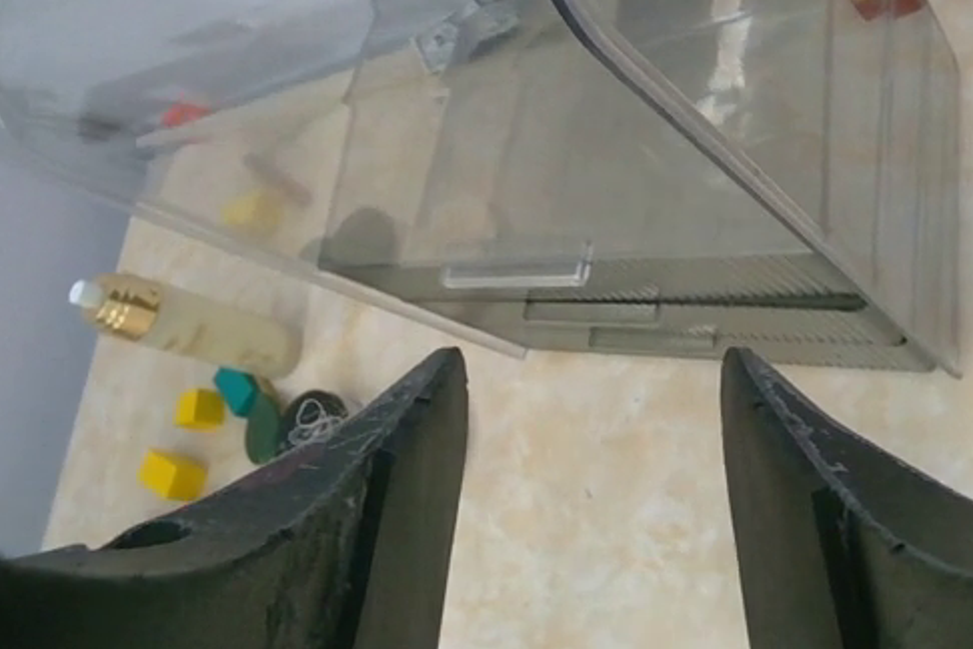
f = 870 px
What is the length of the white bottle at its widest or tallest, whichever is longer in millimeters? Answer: roughly 155 mm
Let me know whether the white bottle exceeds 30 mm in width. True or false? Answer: true
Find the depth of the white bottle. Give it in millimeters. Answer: roughly 543 mm
